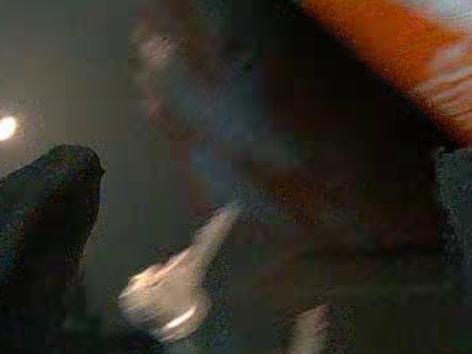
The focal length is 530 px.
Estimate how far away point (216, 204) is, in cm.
20.9
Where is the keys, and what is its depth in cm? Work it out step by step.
Pixel: (170, 291)
Edges: (147, 330), (227, 208)
Size in the image = √((227 − 147)² + (330 − 208)²) = 146 px
Physical size ≈ 5.4 cm
Depth = focal length × physical size / size in the image = 530 × 5.4 / 146 = 19.6 cm
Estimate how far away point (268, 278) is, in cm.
20.4
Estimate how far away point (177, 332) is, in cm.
18.9
